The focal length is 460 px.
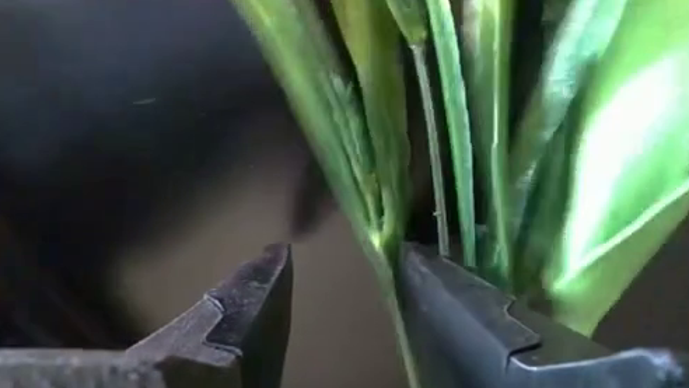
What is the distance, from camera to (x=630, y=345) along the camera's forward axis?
0.12 meters

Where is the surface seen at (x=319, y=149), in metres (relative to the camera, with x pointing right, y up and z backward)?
(-0.005, 0.009, -0.089)

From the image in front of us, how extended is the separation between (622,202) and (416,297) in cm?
4.1

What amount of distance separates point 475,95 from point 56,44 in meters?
0.09

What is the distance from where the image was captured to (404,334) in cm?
10.5

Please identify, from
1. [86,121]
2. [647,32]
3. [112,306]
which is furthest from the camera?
[112,306]

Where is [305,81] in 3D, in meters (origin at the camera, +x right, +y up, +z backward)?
(-0.007, 0.021, -0.083)

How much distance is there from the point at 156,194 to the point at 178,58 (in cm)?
3.5

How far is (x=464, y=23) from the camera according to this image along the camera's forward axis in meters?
0.08

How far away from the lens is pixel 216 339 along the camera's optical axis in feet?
0.20

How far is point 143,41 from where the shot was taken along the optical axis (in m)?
0.10

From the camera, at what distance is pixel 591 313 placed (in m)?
0.09

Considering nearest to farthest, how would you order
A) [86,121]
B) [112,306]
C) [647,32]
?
[647,32]
[86,121]
[112,306]

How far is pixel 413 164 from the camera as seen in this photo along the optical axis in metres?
0.10

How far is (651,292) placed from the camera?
0.373 feet

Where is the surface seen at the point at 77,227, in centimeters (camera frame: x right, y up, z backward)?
(-7.2, -0.9, -11.7)

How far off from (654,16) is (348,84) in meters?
0.05

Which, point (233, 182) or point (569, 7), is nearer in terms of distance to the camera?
point (569, 7)

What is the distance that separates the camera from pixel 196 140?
0.10 metres

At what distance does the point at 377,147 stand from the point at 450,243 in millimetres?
26

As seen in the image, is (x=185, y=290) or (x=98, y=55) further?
(x=185, y=290)

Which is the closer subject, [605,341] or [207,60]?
[207,60]

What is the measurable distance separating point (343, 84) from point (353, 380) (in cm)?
8.6
